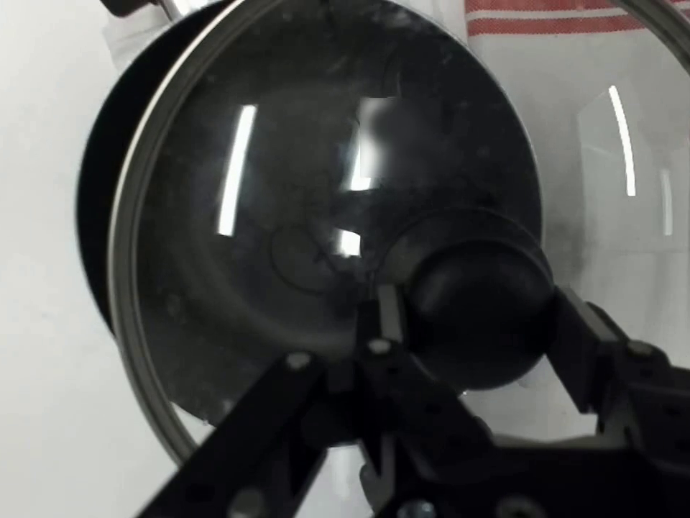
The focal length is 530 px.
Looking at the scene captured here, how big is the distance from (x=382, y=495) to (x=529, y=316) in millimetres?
69

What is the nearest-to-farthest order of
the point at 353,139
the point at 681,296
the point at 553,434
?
the point at 353,139
the point at 681,296
the point at 553,434

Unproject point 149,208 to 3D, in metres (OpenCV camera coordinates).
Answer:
(-0.071, -0.018, 0.199)

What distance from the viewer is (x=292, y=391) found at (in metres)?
0.108

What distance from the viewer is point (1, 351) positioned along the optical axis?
412mm

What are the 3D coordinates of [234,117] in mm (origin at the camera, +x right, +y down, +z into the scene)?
(-40, -51, 195)

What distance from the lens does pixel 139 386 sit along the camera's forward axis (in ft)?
0.659

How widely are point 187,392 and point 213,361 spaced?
0.015 m

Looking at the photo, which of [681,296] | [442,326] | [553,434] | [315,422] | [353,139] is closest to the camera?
[315,422]

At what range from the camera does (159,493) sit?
84 millimetres

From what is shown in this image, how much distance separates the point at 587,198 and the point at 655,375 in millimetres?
283

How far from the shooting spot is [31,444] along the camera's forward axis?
0.426m

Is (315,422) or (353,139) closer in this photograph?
(315,422)

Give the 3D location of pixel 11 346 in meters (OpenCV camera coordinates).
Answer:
(-0.249, 0.065, 0.411)

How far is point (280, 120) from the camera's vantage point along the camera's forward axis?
0.195 meters

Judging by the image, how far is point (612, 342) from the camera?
127mm

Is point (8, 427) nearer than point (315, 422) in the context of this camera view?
No

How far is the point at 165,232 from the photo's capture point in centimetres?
20.1

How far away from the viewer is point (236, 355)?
0.685 feet

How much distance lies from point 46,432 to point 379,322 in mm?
387

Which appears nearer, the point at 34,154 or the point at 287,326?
the point at 287,326

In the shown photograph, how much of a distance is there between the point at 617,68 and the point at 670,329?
0.641 ft
